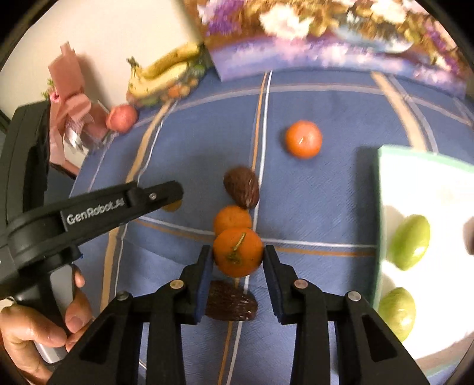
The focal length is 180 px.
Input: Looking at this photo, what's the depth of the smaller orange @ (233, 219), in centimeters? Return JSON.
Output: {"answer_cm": 15.8}
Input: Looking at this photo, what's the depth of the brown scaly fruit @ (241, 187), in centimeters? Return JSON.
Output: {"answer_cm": 16.9}
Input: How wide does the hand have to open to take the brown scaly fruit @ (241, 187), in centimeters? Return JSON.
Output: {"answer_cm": 3.2}
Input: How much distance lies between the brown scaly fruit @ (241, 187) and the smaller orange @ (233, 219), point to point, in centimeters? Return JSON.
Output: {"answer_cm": 3.2}
